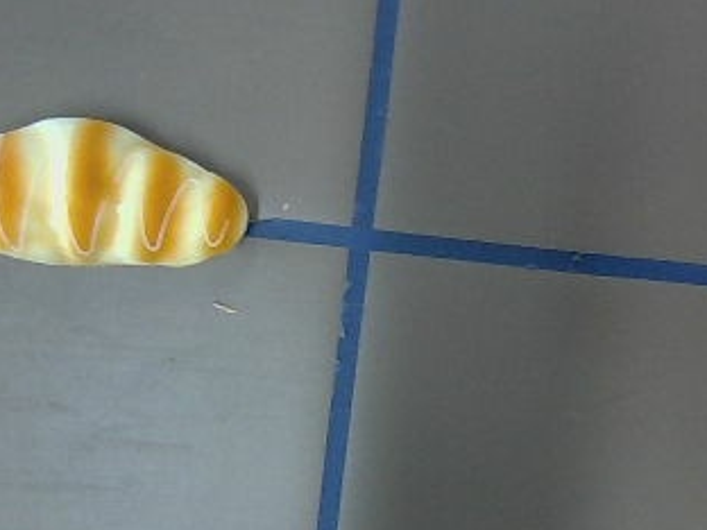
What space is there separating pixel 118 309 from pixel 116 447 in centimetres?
6.4

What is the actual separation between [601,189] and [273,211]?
0.493 ft

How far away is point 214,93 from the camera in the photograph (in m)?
0.488

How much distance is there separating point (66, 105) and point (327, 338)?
0.499 ft

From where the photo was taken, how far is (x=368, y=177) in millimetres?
487

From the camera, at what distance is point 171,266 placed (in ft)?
1.558

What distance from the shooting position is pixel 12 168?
18.20 inches

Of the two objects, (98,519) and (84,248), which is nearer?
(84,248)

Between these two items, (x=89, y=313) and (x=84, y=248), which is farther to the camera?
(x=89, y=313)

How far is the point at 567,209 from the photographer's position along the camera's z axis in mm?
485

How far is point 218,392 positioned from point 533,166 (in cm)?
17.8

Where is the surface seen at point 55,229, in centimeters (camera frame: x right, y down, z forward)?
(-12.3, -1.4, 46.2)

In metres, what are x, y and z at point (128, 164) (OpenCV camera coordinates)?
(-0.094, -0.042, 0.466)

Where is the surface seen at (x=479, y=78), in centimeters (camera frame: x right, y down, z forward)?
(5.7, -8.4, 48.3)

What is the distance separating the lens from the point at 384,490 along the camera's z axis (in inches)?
19.52

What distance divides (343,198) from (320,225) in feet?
0.053

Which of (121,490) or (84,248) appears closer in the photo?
(84,248)

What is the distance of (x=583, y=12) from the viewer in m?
0.479

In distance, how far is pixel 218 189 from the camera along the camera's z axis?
47.2 centimetres

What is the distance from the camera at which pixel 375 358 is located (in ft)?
1.615

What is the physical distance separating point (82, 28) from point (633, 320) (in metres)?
0.278
